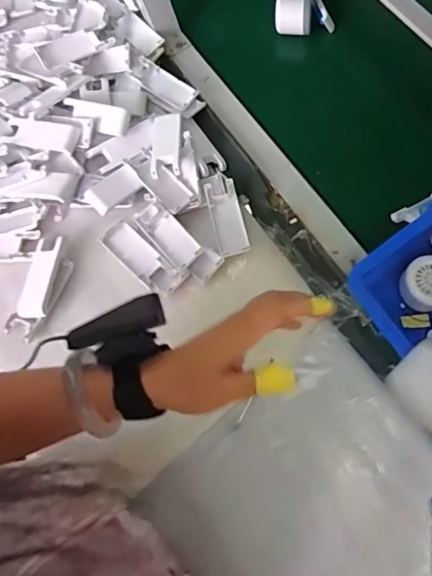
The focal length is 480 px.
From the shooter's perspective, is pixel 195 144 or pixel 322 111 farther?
pixel 322 111

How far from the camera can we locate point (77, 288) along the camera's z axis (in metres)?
0.641

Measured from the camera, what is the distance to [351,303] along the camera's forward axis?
586 mm

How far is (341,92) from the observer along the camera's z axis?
721 millimetres

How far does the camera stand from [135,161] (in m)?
0.638

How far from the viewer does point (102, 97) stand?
26.62 inches

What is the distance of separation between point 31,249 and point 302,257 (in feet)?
1.139

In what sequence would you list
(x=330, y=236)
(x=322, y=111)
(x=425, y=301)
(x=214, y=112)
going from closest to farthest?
(x=425, y=301) → (x=330, y=236) → (x=214, y=112) → (x=322, y=111)

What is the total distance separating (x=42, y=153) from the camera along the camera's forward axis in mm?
645

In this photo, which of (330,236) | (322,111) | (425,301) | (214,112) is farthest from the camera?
(322,111)

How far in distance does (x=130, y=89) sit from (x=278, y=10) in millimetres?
252

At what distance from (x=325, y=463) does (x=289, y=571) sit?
104mm

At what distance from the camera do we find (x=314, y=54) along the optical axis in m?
0.701

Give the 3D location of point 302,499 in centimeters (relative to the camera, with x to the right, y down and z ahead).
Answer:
(10.2, 21.5, 57.1)

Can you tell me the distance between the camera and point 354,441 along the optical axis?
0.559 m

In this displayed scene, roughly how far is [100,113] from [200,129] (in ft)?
0.432

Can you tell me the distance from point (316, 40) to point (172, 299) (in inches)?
18.05

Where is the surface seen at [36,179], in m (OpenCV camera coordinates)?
(-0.222, -0.150, 0.644)

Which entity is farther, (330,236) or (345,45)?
(345,45)

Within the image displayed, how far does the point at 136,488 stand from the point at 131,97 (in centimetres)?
48.9

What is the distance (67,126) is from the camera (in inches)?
25.40

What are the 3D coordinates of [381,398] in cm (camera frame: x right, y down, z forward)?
(19.1, 11.6, 55.4)
